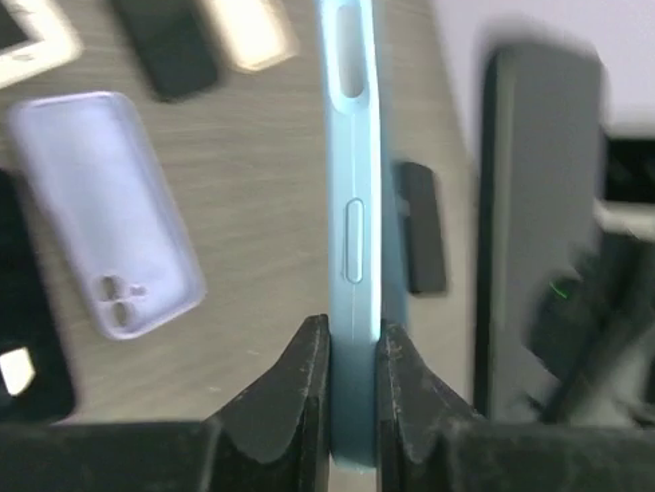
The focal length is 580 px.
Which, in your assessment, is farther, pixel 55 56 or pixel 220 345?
pixel 220 345

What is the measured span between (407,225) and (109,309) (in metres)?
0.348

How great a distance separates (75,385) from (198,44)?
266 millimetres

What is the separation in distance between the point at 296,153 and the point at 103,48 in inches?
7.21

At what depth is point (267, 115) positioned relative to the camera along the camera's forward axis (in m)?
0.506

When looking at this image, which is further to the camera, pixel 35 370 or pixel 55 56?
pixel 55 56

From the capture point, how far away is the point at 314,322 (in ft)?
0.439

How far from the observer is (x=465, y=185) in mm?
773

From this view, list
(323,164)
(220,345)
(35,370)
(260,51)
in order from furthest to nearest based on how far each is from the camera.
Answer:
(323,164) → (260,51) → (220,345) → (35,370)

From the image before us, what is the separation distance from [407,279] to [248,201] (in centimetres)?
21.9

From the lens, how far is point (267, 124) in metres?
0.504

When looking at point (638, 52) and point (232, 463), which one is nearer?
point (232, 463)

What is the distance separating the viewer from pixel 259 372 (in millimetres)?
449

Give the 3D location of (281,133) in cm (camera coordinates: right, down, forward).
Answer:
(-3.9, -9.9, 51.6)

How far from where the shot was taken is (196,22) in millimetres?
456

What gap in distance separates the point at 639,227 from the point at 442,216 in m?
0.442

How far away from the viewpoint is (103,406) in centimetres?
35.4

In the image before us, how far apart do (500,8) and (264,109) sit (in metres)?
0.427

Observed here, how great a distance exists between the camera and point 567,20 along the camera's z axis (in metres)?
0.711

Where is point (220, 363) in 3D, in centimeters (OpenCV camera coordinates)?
(-7.7, 8.6, 42.4)

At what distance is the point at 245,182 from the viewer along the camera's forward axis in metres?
0.473

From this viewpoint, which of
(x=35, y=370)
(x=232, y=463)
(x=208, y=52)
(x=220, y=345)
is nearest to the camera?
(x=232, y=463)

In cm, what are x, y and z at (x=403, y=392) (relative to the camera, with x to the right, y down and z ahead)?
(1.2, 2.3, 9.1)
